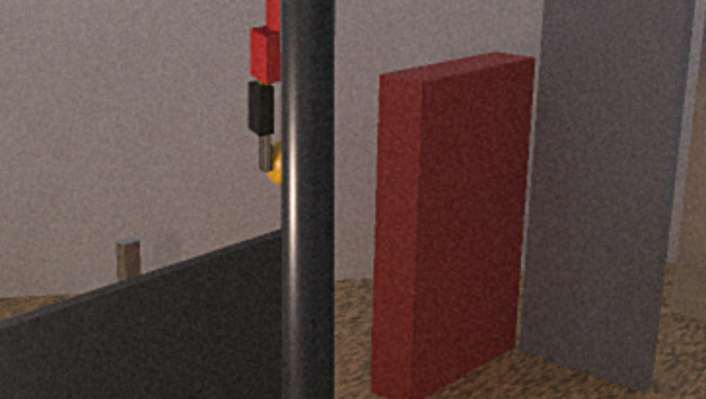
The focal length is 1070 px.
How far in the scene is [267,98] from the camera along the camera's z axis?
1.336 m

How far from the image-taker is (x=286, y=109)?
102.7 cm

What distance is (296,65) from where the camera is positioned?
101.4cm

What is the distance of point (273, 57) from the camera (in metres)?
1.310

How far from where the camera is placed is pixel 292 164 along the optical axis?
40.47 inches

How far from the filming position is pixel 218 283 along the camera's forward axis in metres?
1.434
